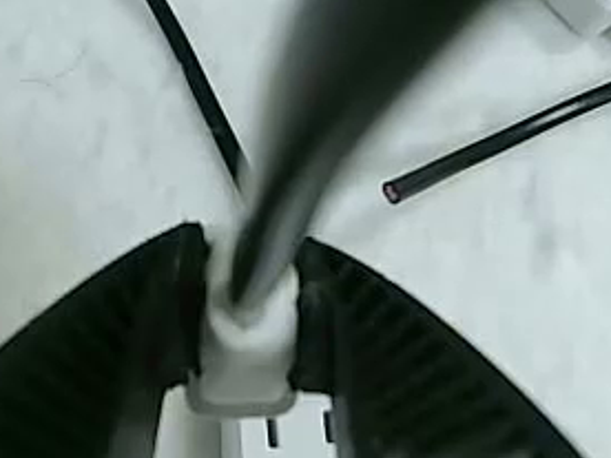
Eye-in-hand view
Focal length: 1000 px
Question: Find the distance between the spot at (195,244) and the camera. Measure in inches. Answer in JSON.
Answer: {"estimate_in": 5.3}

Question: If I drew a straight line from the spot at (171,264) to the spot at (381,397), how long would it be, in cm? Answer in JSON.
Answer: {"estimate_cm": 3.5}

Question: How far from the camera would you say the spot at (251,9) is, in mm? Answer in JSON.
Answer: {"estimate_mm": 272}

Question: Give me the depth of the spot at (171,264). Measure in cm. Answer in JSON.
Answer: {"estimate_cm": 12.7}

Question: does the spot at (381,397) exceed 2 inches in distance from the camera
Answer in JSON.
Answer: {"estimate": true}

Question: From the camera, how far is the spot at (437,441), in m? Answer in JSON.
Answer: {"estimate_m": 0.098}

